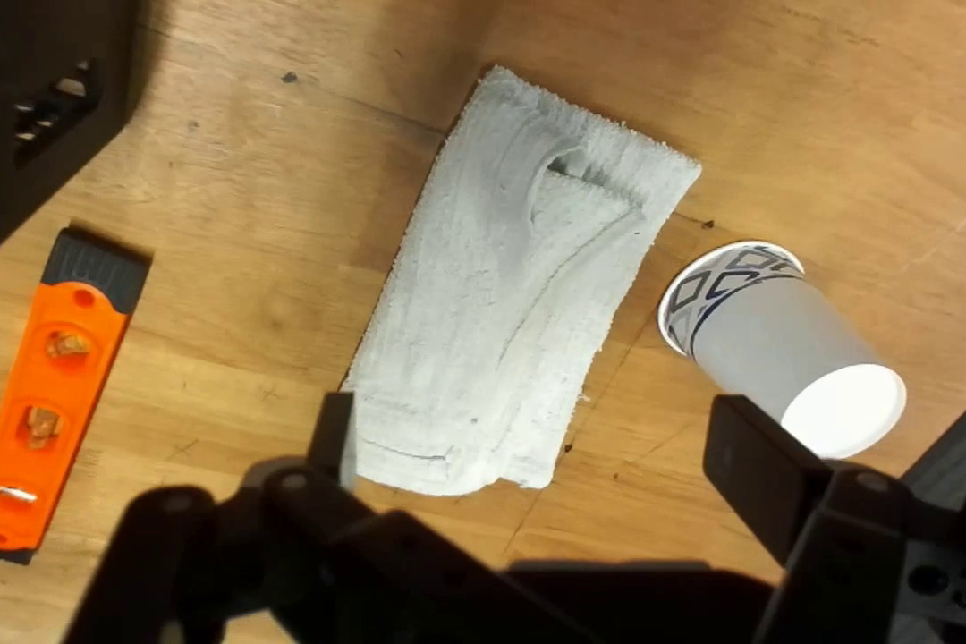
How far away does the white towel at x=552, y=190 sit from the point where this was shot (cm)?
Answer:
Approx. 27.5 centimetres.
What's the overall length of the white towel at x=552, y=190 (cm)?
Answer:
Approx. 22.0 centimetres.
